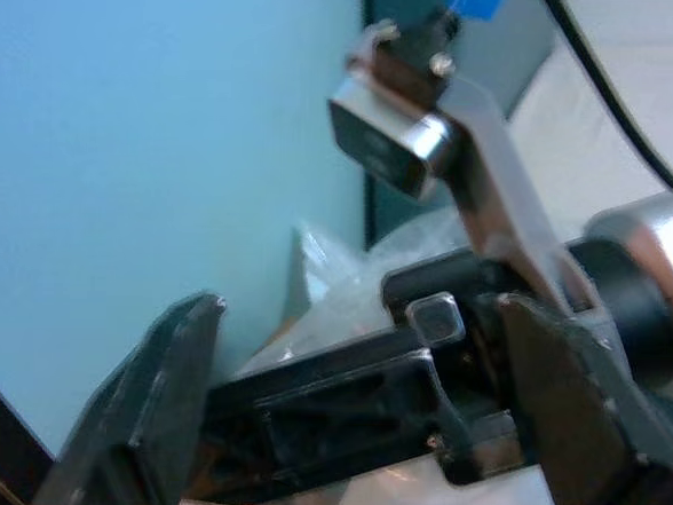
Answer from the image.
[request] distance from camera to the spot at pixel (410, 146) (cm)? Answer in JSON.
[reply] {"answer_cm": 11.9}
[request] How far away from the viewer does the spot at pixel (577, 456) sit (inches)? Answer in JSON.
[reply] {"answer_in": 3.0}
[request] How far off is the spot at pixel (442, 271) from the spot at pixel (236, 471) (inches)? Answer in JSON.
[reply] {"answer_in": 2.7}
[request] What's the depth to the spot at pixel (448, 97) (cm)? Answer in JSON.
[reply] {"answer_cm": 11.8}
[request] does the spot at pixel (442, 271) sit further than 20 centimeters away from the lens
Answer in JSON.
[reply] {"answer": false}
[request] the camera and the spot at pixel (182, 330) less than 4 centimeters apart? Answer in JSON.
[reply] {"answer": false}
